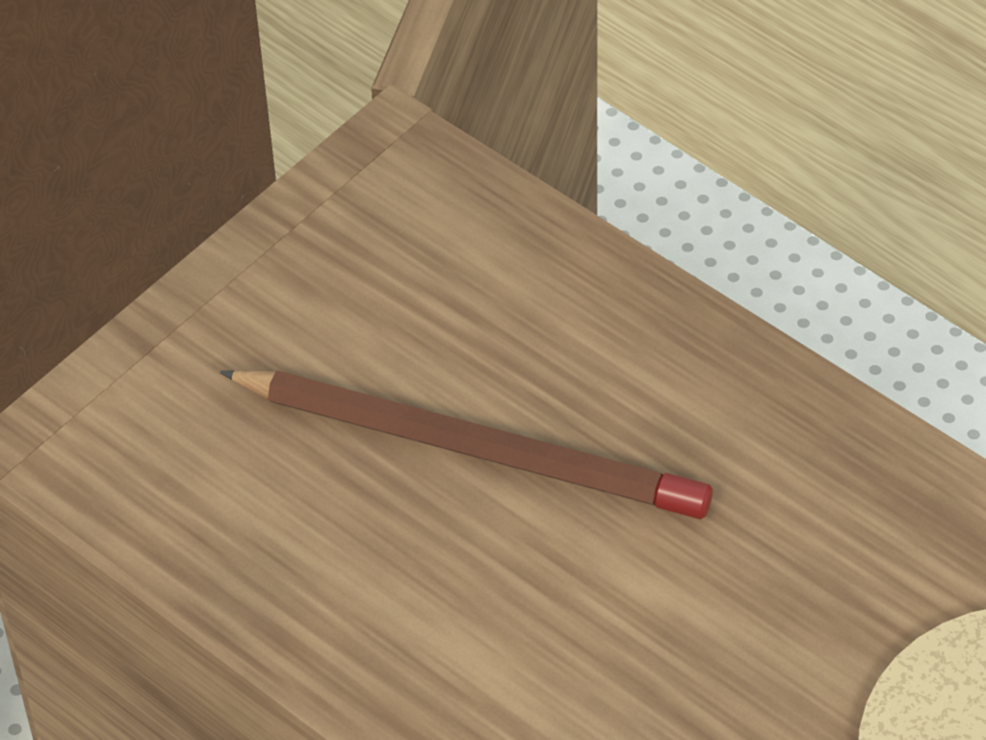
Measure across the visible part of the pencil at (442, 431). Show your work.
True size ≈ 14.8 cm
Endpoints: (221, 372), (709, 503)
Size in the image = √((709 − 221)² + (503 − 372)²) = 505 px
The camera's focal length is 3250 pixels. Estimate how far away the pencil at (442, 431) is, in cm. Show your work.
Distance = focal length × true size ÷ size in the image = 3250 × 14.8 ÷ 505 = 95.2 cm
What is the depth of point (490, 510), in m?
0.917
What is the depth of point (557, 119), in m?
1.257
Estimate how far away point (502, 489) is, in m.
0.922
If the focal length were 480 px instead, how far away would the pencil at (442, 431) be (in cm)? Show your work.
Distance = focal length × true size ÷ size in the image = 480 × 14.8 ÷ 505 = 14.1 cm
